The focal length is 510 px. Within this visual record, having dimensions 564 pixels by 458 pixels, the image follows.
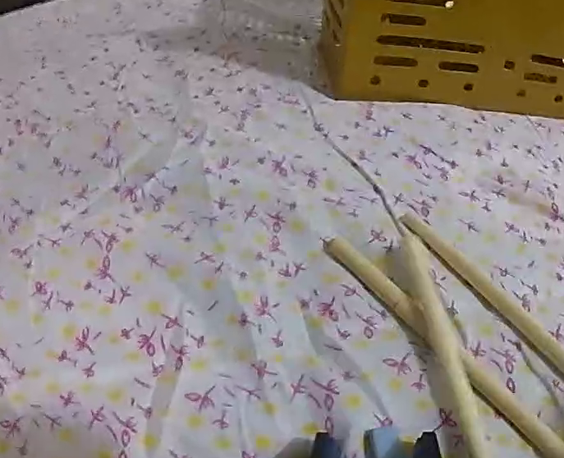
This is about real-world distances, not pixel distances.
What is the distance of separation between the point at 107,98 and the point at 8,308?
0.381ft

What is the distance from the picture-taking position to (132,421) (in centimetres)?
12.1

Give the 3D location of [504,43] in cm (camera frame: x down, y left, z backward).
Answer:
(-8.9, -9.6, -20.6)

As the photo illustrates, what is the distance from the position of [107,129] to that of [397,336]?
0.148 m

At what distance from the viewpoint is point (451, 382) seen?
12.6 centimetres

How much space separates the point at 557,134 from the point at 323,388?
178 mm

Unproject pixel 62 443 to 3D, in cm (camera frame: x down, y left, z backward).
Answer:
(5.2, 6.0, -11.6)

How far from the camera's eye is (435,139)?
8.07 inches

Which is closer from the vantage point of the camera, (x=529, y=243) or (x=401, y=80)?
(x=529, y=243)

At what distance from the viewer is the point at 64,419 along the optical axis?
0.120 meters

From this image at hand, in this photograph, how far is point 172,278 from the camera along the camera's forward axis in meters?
0.153

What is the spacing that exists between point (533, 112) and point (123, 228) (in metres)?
0.199

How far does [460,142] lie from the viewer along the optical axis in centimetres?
20.5

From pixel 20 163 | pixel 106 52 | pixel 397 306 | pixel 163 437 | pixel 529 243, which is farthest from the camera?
pixel 106 52

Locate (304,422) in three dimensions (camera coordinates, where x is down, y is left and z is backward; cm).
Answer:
(4.8, -0.5, -12.1)

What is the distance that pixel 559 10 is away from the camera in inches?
7.54

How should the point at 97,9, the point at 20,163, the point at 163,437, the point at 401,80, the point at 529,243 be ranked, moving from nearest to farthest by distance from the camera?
the point at 163,437, the point at 529,243, the point at 20,163, the point at 401,80, the point at 97,9

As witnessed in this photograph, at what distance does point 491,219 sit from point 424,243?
32 millimetres

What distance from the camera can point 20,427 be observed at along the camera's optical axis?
118 millimetres

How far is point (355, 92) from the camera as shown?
22.5 cm

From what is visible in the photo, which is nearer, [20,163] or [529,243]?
[529,243]

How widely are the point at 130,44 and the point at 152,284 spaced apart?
172mm

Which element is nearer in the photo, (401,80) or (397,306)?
(397,306)
